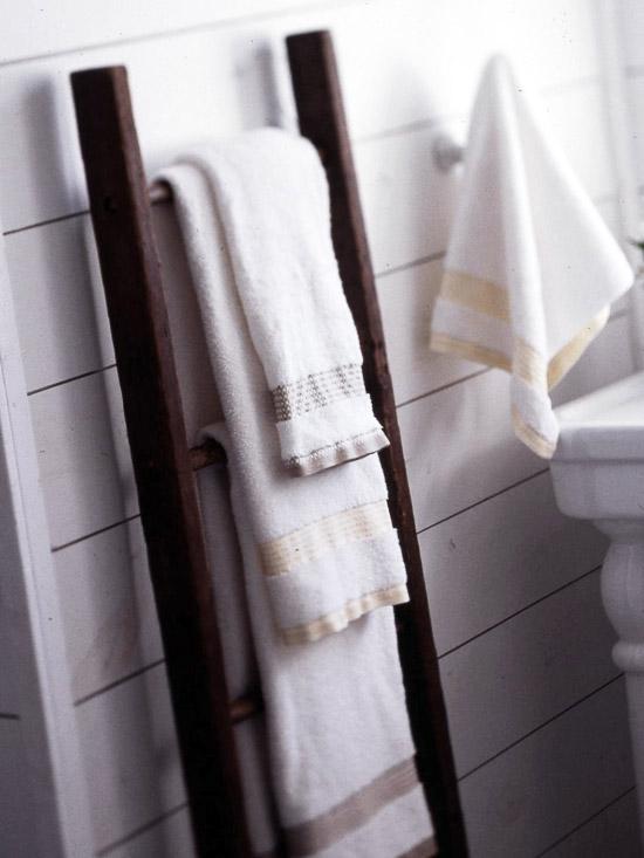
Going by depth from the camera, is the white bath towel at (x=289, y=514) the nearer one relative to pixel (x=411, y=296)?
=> yes
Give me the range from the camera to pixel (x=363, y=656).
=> approx. 252 centimeters
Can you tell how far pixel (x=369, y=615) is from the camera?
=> approx. 252 centimeters
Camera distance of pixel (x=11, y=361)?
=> approx. 230 centimeters
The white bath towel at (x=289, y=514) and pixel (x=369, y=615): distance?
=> approx. 20 centimeters
